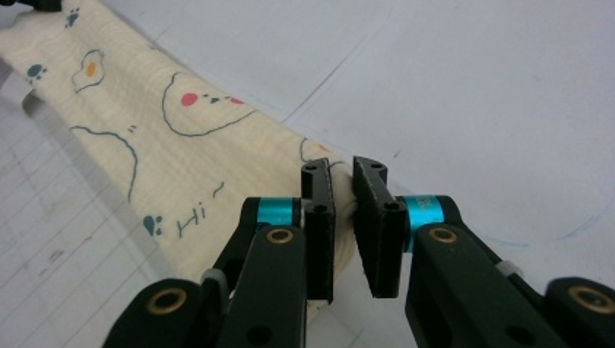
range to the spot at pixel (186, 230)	13.2 centimeters.
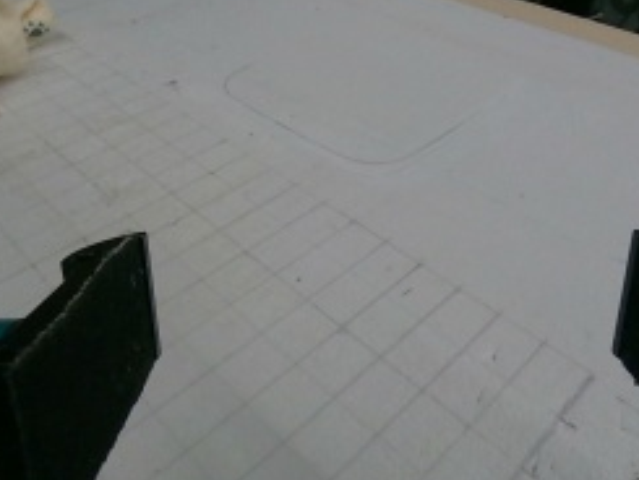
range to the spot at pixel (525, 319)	21.6 centimeters.
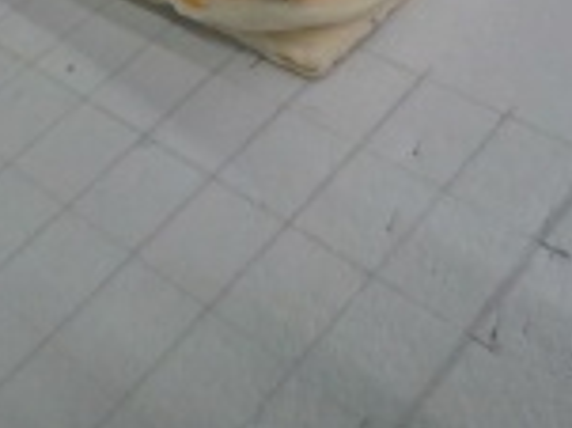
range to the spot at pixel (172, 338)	14.6 centimeters.
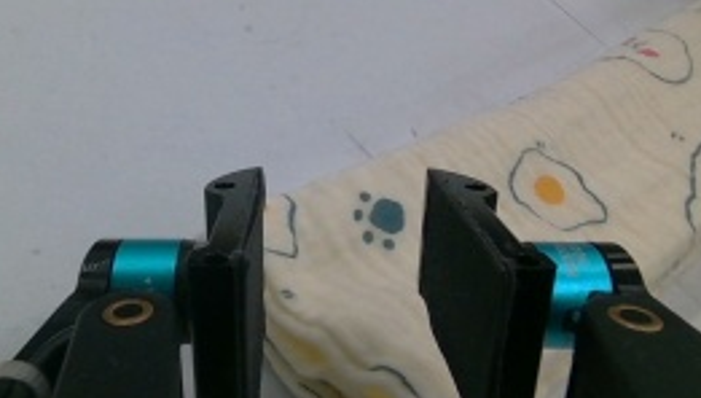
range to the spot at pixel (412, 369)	11.4 centimeters.
